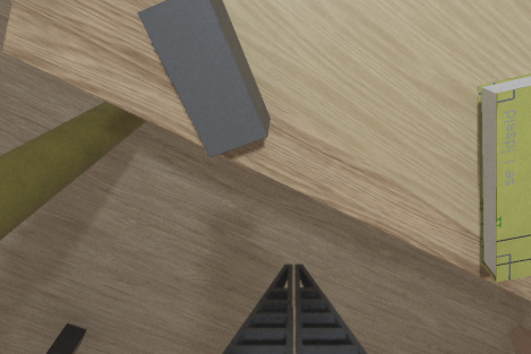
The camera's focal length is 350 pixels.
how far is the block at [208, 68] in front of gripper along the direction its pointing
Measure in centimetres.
Approximately 11.1 centimetres.

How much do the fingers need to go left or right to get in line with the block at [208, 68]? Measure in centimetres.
From here, 4.9 centimetres left.

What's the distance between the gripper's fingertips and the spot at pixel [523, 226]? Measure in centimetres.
23.4 centimetres away.

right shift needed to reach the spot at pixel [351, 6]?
Yes

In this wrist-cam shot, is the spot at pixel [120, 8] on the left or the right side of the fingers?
Hmm, left.

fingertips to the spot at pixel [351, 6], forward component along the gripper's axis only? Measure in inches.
It's 6.0 inches.

